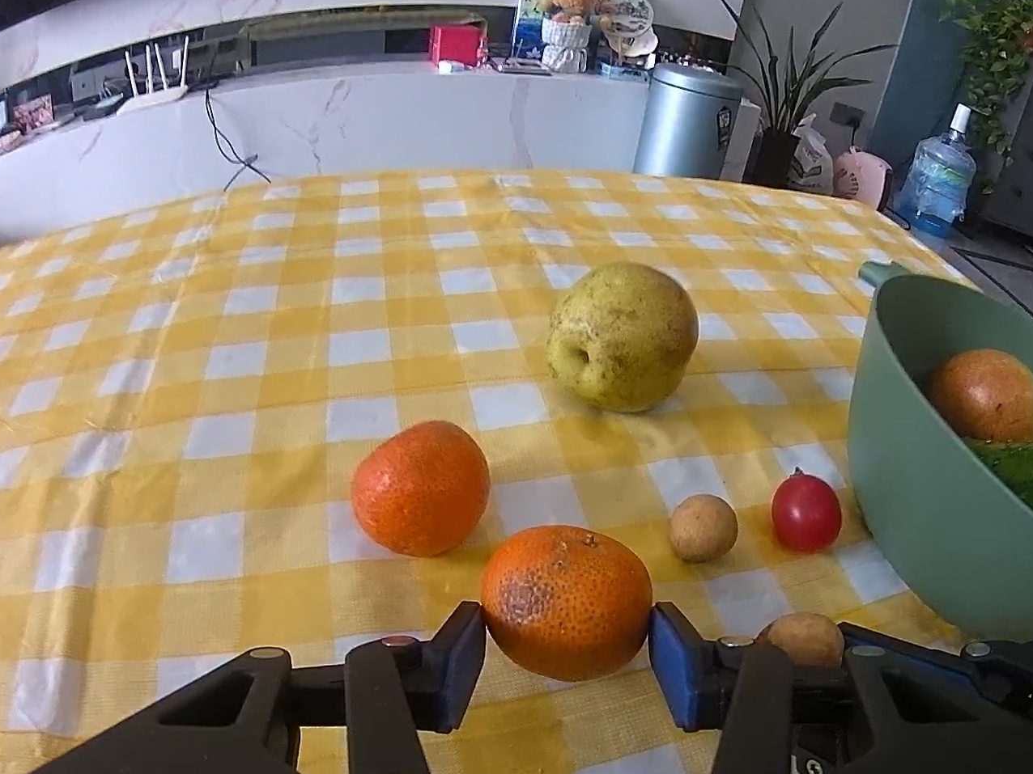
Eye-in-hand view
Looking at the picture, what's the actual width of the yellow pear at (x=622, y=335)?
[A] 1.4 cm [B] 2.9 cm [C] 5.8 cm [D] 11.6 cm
C
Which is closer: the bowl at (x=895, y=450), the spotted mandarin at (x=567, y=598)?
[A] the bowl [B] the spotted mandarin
B
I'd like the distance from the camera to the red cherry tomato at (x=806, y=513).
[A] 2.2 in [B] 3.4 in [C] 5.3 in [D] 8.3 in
D
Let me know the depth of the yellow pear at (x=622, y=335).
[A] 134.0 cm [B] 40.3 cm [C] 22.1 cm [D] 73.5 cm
C
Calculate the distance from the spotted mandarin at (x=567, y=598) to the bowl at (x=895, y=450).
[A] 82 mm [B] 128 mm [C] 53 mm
B
